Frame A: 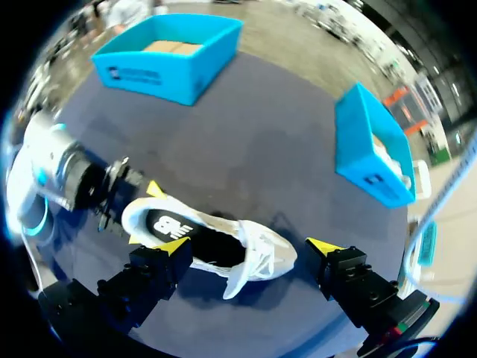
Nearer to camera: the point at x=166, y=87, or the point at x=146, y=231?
The point at x=146, y=231
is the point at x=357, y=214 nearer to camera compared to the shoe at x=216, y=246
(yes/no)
No
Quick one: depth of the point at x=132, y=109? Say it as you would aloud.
Twenty-eight centimetres
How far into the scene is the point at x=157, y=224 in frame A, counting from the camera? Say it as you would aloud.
Twenty-two centimetres
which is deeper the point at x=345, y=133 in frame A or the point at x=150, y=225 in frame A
The point at x=345, y=133 in frame A
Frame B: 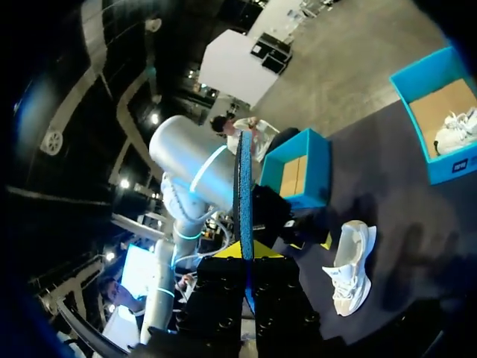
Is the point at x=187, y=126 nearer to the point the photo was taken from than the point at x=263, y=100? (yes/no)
Yes
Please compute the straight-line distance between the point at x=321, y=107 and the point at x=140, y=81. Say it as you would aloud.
Five hundred ninety-nine centimetres
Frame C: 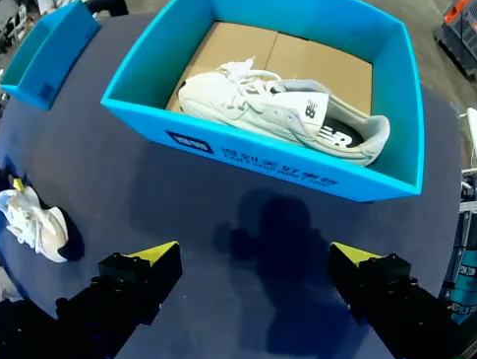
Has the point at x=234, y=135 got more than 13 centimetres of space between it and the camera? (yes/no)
Yes
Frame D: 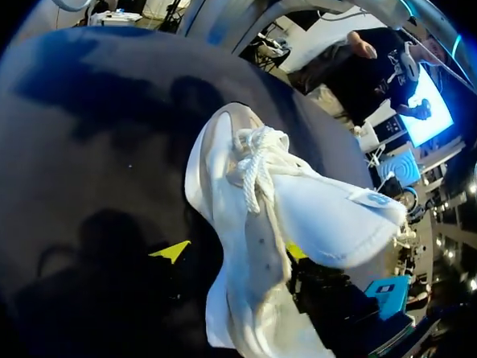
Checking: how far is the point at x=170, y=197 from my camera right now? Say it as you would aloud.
Sixteen centimetres
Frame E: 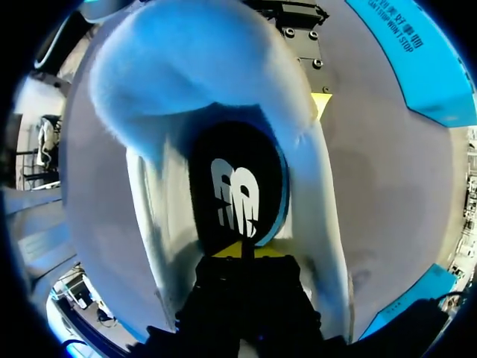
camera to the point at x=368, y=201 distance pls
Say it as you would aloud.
Thirteen centimetres
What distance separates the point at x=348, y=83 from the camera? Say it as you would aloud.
Twelve centimetres
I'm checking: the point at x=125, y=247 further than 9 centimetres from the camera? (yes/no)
Yes
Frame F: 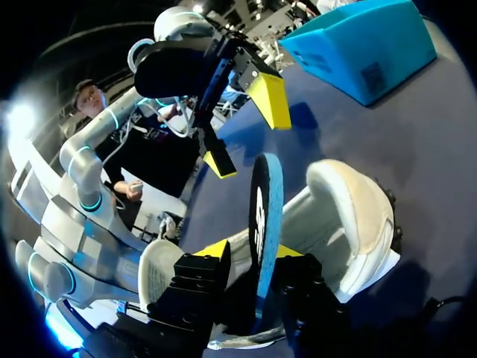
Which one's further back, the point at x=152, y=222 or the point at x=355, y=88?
The point at x=152, y=222
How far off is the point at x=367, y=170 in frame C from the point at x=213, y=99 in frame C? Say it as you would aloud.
Twenty centimetres
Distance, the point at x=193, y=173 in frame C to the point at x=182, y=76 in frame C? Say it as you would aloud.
Eighteen centimetres
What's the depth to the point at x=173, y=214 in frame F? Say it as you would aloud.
One hundred ninety-eight centimetres
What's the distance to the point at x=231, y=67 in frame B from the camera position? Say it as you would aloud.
Four hundred fifty-five centimetres
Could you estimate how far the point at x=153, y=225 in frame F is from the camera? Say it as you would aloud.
Two hundred forty-two centimetres
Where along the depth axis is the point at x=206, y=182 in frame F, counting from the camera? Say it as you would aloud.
Fifty-seven centimetres
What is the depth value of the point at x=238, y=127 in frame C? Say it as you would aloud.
Twenty-four centimetres
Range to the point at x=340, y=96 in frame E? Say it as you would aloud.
Twelve centimetres
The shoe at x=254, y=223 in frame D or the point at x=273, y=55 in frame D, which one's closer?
The shoe at x=254, y=223 in frame D
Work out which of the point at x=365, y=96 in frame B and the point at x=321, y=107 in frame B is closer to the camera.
The point at x=365, y=96 in frame B
